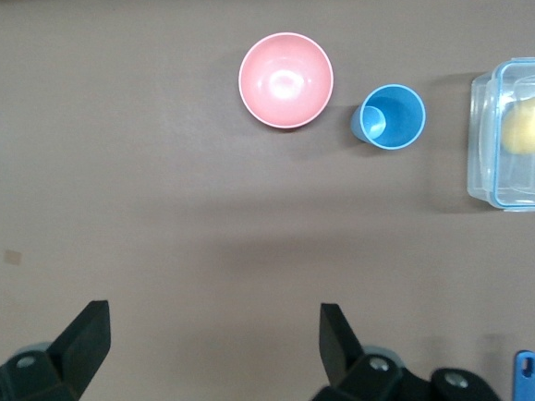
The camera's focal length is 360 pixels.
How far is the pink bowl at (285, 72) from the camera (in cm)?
51.5
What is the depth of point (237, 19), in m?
0.565
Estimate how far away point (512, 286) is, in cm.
57.5
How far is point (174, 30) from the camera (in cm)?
57.1
